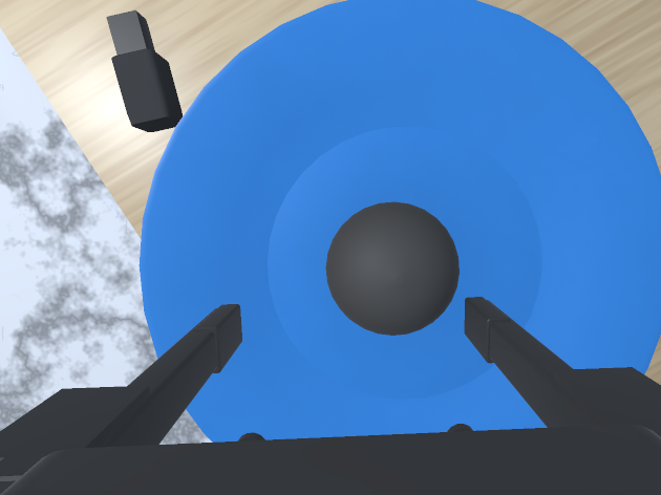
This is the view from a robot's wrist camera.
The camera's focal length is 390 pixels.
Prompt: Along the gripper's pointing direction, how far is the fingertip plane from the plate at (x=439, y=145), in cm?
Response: 3.8 centimetres

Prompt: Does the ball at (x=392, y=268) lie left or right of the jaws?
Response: right

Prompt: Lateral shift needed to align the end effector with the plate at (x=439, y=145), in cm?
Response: 4.3 centimetres to the right

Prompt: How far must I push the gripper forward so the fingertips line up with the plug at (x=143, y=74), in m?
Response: 0.027 metres

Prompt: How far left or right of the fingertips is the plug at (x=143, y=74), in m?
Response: 0.092 metres to the left

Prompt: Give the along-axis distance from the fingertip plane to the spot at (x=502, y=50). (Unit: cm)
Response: 2.4 centimetres

